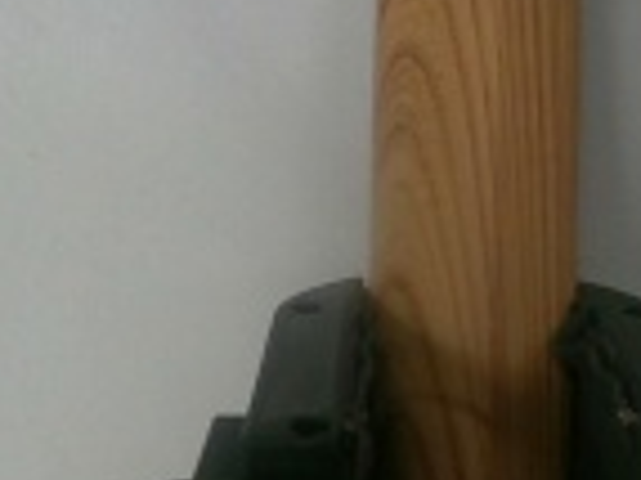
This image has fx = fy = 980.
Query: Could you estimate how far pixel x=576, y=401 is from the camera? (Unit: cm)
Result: Approximately 9 cm.
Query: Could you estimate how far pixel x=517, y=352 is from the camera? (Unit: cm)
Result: Approximately 9 cm.
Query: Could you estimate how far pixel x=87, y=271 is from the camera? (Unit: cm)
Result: Approximately 13 cm.
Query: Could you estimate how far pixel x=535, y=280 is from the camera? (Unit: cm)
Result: Approximately 9 cm.
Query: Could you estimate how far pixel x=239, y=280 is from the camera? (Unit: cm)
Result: Approximately 12 cm.
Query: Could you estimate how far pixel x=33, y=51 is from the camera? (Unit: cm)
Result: Approximately 13 cm.
